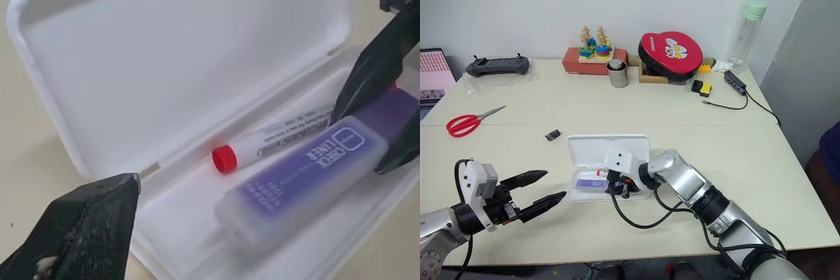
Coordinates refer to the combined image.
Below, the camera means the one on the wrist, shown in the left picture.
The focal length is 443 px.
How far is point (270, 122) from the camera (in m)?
0.249
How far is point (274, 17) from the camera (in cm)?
24.3
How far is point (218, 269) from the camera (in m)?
0.185
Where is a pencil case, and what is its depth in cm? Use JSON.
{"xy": [178, 48], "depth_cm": 20.4}
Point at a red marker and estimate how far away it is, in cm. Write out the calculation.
Location: (276, 138)
Edges: (268, 126), (278, 150)
Span in the image = √((278 − 268)² + (150 − 126)²) = 26 px
True span ≈ 1.4 cm
Depth = focal length × true span / span in the image = 443 × 1.4 / 26 = 23.9 cm
